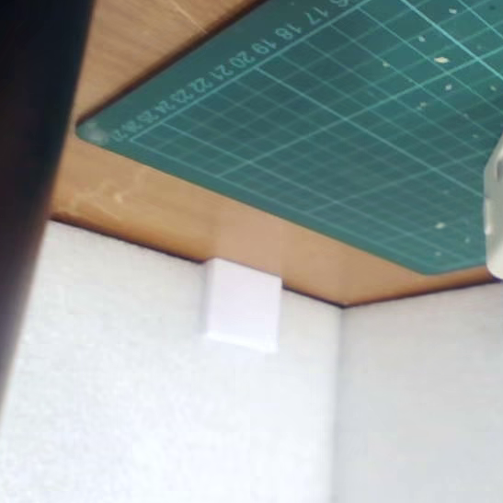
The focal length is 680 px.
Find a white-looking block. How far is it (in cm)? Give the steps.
Pixel: (241, 291)
Endpoints: (238, 345), (243, 266)
Size in the image = sqrt((243 - 238)^2 + (345 - 266)^2) = 79 px
Real size ≈ 6.2 cm
Distance = focal length * real size / size in the image = 680 * 6.2 / 79 = 53.4 cm
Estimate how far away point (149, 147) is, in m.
0.349
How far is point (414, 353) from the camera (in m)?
0.562
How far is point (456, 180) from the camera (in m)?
0.364
